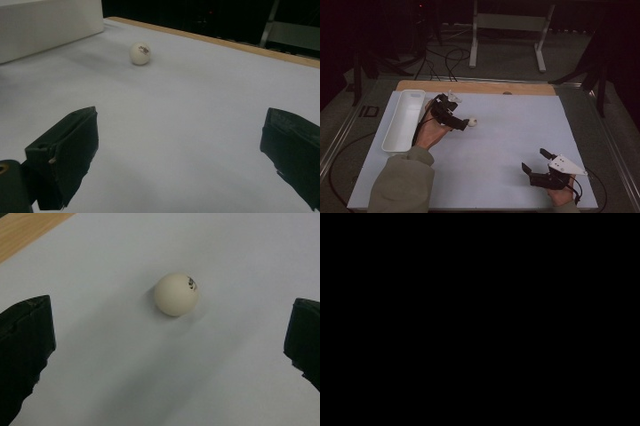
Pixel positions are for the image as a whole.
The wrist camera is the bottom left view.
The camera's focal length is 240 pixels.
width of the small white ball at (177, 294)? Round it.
Something like 4 centimetres.

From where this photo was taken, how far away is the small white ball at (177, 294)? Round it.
The small white ball at (177, 294) sits about 20 centimetres away.

